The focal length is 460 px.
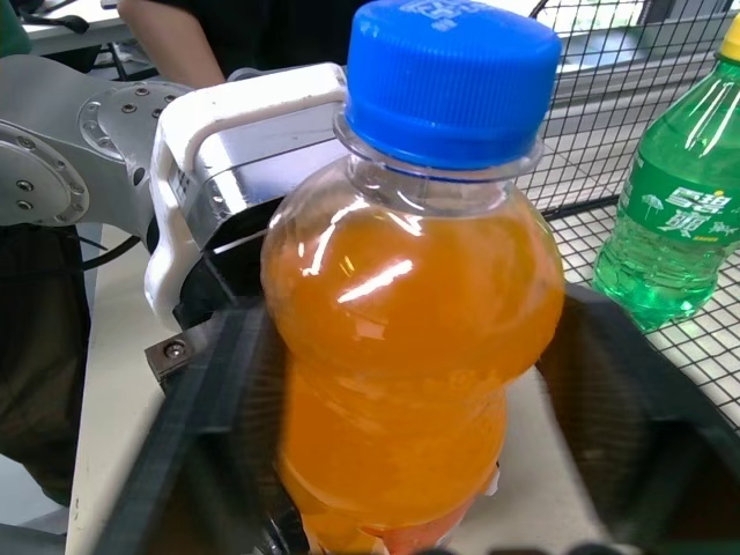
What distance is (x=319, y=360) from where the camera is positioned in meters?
0.075

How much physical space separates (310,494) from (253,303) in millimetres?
53

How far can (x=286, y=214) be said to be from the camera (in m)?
0.082

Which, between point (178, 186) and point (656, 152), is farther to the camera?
point (656, 152)

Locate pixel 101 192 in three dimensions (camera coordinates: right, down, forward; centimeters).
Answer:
(-10.5, -3.3, 18.1)

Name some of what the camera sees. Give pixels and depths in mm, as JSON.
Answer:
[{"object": "bottle", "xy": [416, 348], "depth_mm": 70}]

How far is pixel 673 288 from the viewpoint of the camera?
0.783 feet

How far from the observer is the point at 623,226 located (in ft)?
0.792

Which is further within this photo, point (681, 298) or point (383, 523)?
point (681, 298)

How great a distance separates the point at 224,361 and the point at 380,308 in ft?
0.082

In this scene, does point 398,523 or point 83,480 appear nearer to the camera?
point 398,523

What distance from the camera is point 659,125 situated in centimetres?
22.0

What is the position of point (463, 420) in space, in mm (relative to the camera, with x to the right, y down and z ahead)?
(20, 29, 90)

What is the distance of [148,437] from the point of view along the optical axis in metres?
0.061

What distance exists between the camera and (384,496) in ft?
0.333

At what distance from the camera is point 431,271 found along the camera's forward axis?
0.068 m

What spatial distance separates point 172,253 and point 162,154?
1.42 inches
